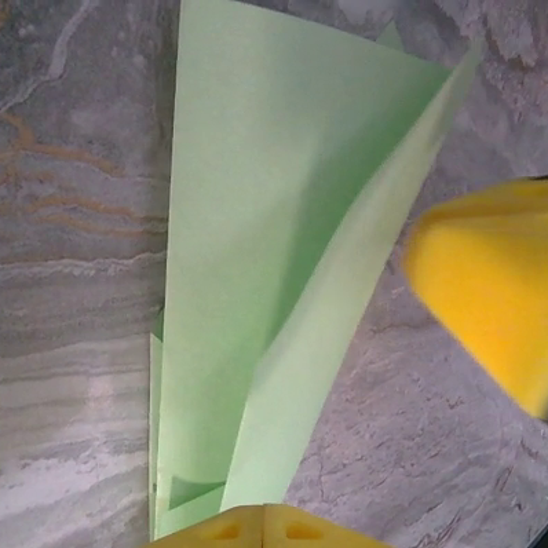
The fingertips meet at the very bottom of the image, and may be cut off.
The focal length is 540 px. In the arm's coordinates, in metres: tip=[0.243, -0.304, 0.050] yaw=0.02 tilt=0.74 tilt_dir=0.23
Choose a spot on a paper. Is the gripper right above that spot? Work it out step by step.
Paper: pixel (309, 127)
Spot straight below the gripper: (149, 454)
Offset right in the image ≈ 0.045 m
Offset up in the image ≈ 0.069 m
Image right, in the arm's axes = (cos(yaw), sin(yaw)) = (cos(0.02), sin(0.02)) = (1.000, 0.020)
Image up, in the arm's axes = (-sin(yaw), cos(yaw)) = (-0.020, 1.000)
Move = offset right × image right + offset up × image up = 0.045 × (1.000, 0.020) + 0.069 × (-0.020, 1.000) = (0.044, 0.070) m
Goal = tip + move = (0.243, -0.304) + (0.044, 0.070) = (0.287, -0.234) m
Length of the move = √(0.044² + 0.070²) = 0.083 m
Lined up (within 0.02 m)? 0.083 ≥ 0.02, so no
